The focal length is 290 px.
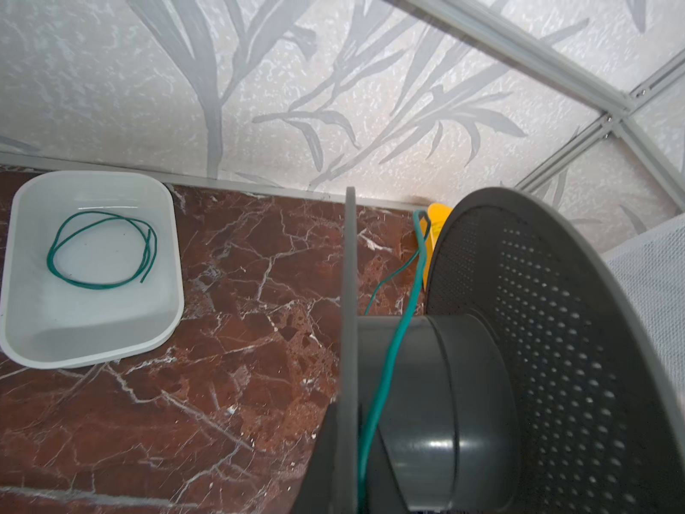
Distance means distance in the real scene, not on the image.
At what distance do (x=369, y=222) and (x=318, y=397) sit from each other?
1.216ft

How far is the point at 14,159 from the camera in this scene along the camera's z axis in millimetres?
449

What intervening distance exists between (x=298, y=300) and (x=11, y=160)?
18.39 inches

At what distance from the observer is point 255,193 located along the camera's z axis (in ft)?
1.92

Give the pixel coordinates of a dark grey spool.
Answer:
(431, 391)

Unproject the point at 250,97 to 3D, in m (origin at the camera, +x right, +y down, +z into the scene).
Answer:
(-0.145, -0.237, 0.464)

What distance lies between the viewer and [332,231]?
0.62m

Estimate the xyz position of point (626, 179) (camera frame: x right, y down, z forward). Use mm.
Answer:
(646, -164, 632)

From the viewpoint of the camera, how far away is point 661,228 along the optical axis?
509mm

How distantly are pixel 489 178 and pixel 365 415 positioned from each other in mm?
842

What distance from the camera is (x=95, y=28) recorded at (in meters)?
0.35

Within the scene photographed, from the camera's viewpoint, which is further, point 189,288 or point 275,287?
point 275,287

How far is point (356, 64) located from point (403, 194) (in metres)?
0.36

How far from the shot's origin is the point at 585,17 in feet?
1.50

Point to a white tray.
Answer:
(88, 351)

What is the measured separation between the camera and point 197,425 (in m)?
0.38

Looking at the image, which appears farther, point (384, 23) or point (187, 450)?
point (384, 23)

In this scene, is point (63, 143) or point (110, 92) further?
point (63, 143)

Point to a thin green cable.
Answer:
(390, 360)

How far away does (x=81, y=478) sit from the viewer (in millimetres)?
324
